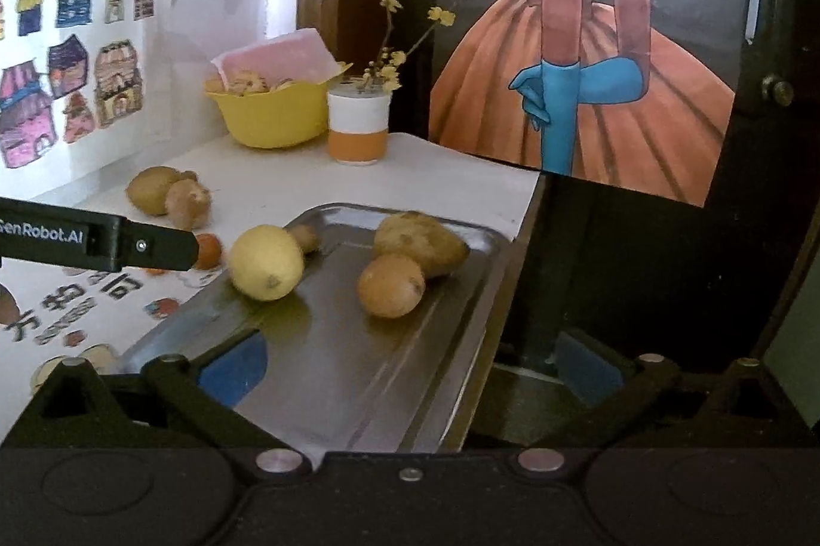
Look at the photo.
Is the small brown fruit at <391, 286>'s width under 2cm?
No

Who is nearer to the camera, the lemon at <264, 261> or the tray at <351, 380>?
The tray

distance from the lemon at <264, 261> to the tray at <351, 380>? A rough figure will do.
Roughly 11cm

